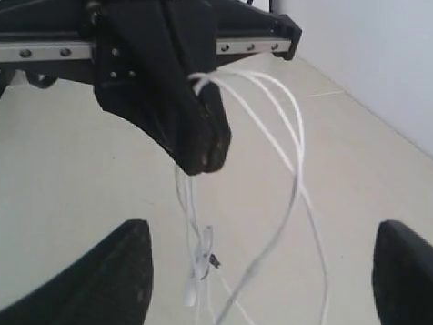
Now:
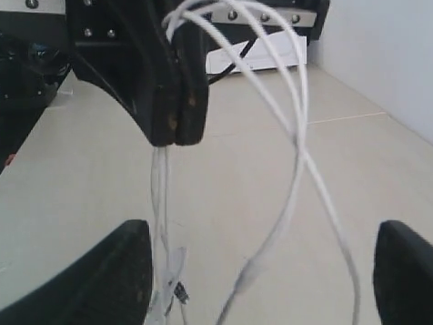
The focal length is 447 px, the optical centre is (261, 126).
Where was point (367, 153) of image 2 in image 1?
[328, 132]
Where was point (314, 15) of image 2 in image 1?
[289, 42]
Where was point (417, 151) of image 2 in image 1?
[372, 129]
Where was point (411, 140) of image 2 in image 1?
[368, 119]
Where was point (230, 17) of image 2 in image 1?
[223, 49]
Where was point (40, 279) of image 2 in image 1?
[23, 260]
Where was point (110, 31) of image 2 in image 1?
[131, 72]
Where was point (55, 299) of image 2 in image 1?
on the gripper
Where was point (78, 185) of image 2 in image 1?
[50, 167]
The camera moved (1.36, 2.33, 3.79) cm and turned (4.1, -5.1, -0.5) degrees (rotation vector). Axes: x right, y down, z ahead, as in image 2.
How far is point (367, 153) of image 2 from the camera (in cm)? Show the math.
Same point in image 1: (328, 132)
Lens distortion: small
Corrected for the turn = (328, 132) rotated by (-4.1, 5.1, 0.5) degrees = (369, 165)
Shift in y = 165 − 153 = 12 px
Pixels from centre = 165 − 126 = 39 px
Depth = (focal length × move down − pixels from centre × move ahead) ÷ shift = (447 × 2.33 − 39 × 3.79) ÷ 12 = (1041.51 − 147.81) ÷ 12 = 893.7 ÷ 12 = 74.5 cm
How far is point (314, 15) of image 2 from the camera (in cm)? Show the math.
Same point in image 1: (289, 42)
Lens distortion: small
Corrected for the turn = (289, 42) rotated by (-4.1, 5.1, 0.5) degrees = (329, 75)
Shift in y = 75 − 15 = 60 px
Pixels from centre = 75 − 126 = -51 px
Depth = (focal length × move down − pixels from centre × move ahead) ÷ shift = (447 × 2.33 − (-51) × 3.79) ÷ 60 = (1041.51 − (-193.29)) ÷ 60 = 1234.8 ÷ 60 = 20.6 cm
